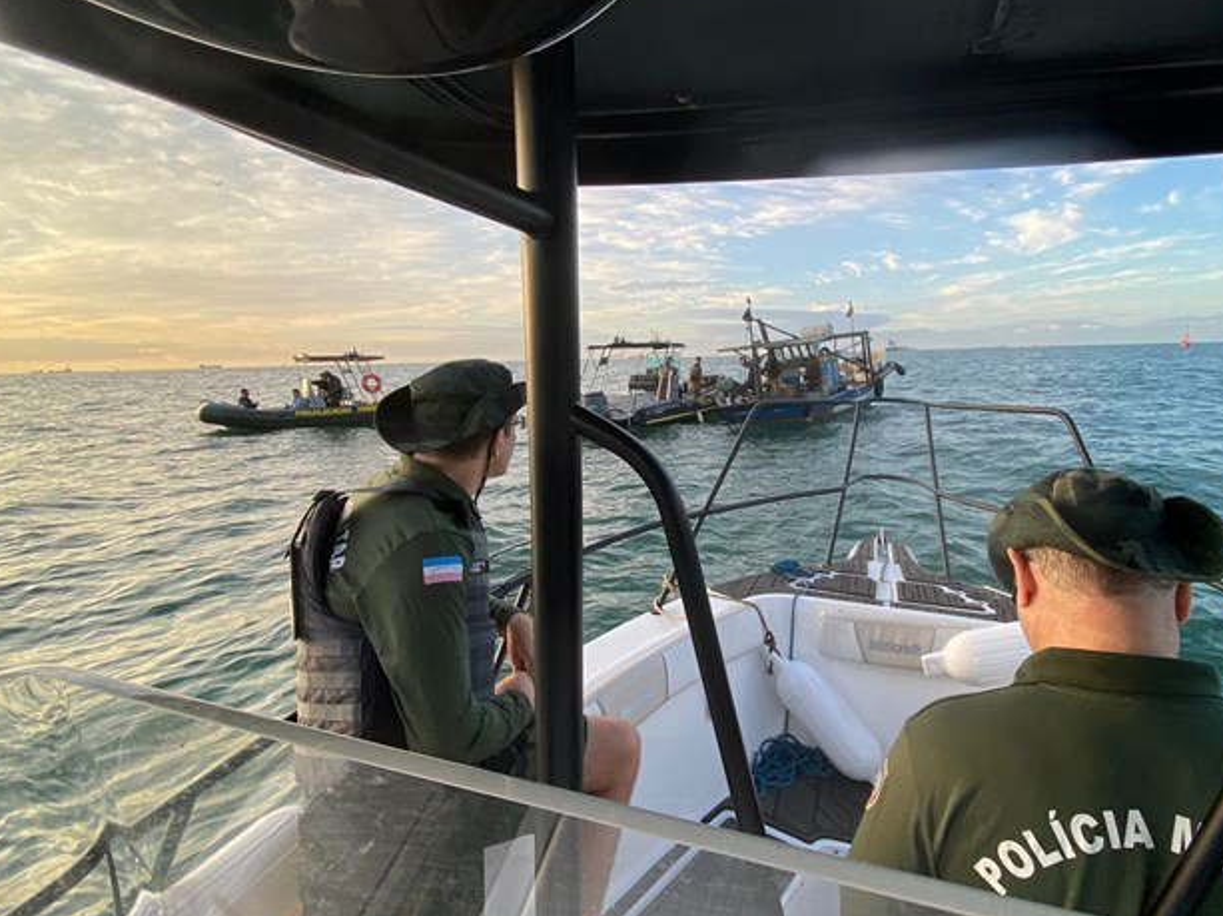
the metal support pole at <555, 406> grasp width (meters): 0.052
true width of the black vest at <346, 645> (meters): 0.437
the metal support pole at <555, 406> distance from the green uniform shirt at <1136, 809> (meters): 0.812
